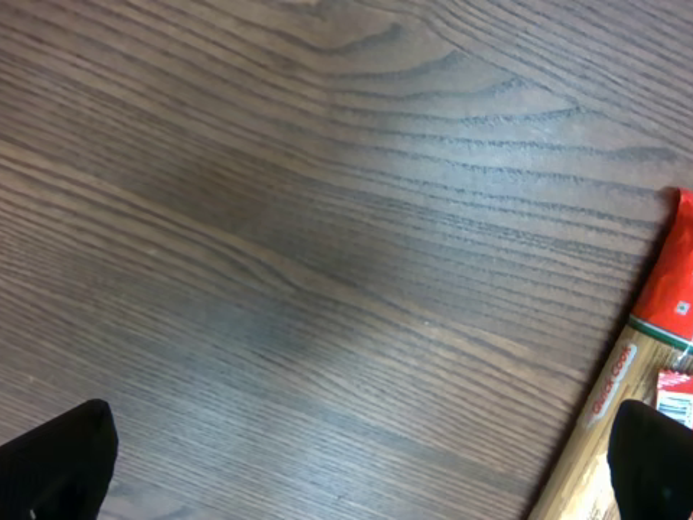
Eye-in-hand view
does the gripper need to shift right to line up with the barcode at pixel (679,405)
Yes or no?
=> yes
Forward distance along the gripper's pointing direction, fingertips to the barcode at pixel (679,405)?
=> Estimated 3.6in.
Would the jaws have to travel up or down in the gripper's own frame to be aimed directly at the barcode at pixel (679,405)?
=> The gripper should go down.
